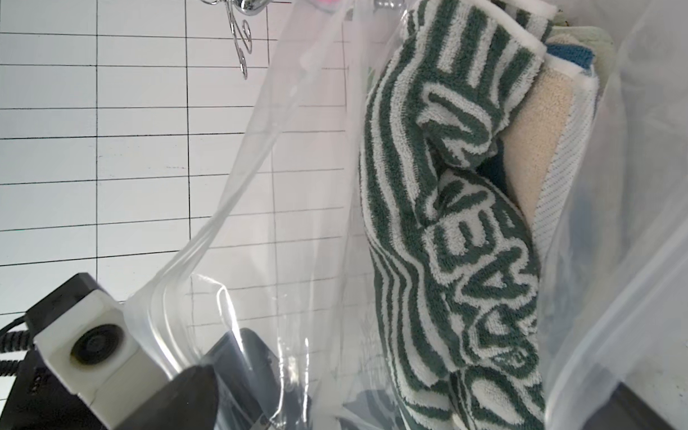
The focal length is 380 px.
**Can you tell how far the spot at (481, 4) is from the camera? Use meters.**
0.177

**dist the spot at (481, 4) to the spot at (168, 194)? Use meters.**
0.786

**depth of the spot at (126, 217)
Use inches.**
32.8

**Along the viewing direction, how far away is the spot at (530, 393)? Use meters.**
0.224

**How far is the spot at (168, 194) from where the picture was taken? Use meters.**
0.838

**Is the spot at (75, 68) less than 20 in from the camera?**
No

